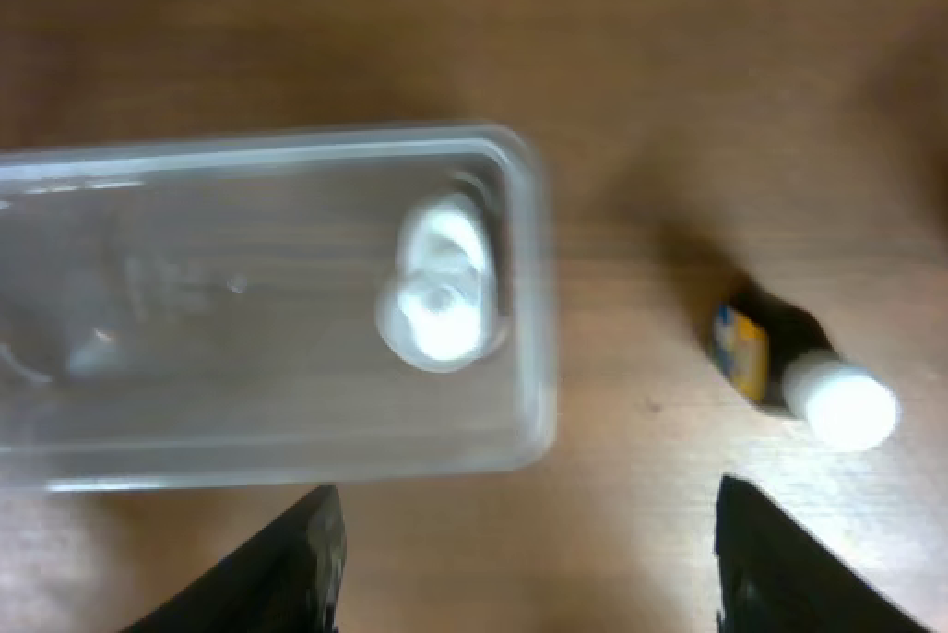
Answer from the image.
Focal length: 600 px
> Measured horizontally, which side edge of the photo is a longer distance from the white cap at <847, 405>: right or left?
left
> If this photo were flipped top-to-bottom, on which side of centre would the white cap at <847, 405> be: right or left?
right
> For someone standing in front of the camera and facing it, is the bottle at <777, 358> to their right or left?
left
